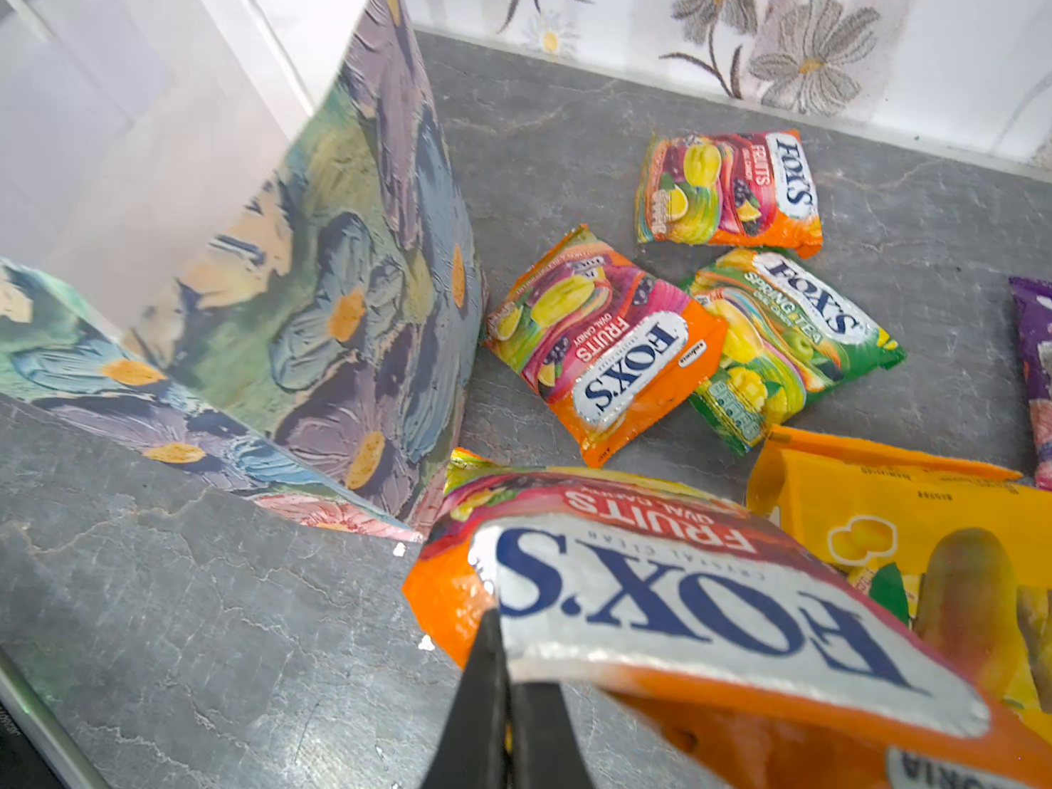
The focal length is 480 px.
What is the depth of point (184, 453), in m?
0.231
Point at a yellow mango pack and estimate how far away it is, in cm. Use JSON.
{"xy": [952, 543], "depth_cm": 24.4}
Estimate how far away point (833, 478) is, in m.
0.265
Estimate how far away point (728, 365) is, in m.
0.336
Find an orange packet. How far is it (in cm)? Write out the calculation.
Position in the image: (611, 341)
Edges: (537, 262), (671, 409)
Size in pixels = sqrt((671 - 537)^2 + (409 - 262)^2) = 199 px
Real size: about 15.3 cm
Distance = focal length * real size / size in pixels = 480 * 15.3 / 199 = 36.9 cm
